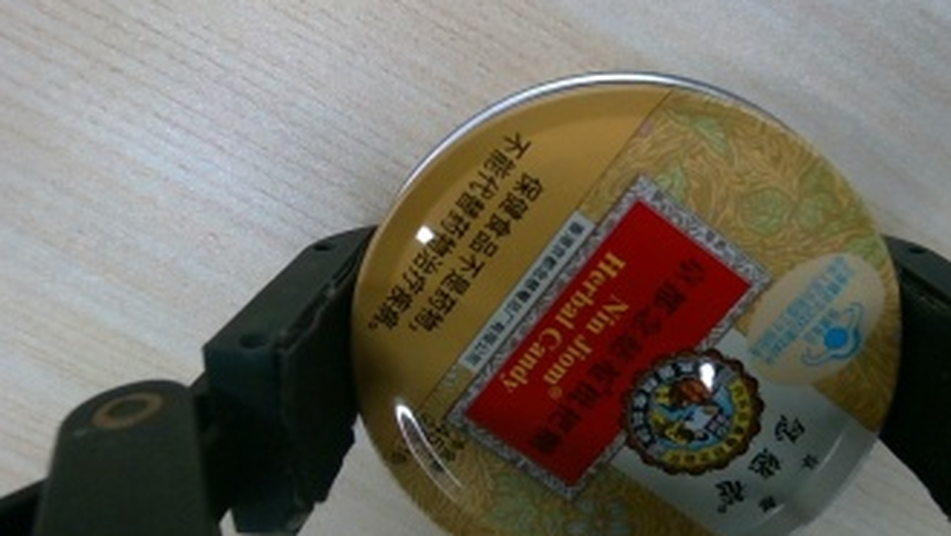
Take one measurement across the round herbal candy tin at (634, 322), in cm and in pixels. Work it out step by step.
Physical span ≈ 6.1 cm
Opposite edges: (353, 322), (897, 322)
Span in pixels = 897 − 353 = 544 px
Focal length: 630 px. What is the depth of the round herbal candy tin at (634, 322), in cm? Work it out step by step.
Depth = focal length × physical span ÷ span in pixels = 630 × 6.1 ÷ 544 = 7.1 cm
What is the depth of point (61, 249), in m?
0.100
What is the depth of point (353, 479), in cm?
11.0
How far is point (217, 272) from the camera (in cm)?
10.1
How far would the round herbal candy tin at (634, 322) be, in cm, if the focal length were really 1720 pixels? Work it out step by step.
Depth = focal length × physical span ÷ span in pixels = 1720 × 6.1 ÷ 544 = 19.3 cm
